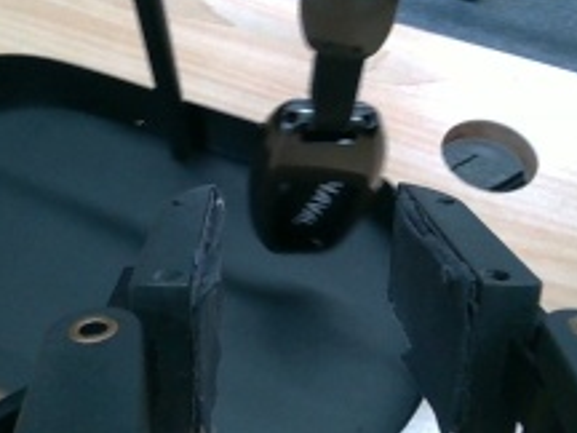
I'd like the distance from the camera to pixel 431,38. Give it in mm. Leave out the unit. 362
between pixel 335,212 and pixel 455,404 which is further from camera pixel 335,212
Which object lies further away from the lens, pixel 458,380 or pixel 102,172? pixel 102,172
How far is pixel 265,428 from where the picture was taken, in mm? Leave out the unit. 229
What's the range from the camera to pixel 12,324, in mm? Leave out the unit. 249
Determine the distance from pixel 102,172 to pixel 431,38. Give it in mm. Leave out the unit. 215
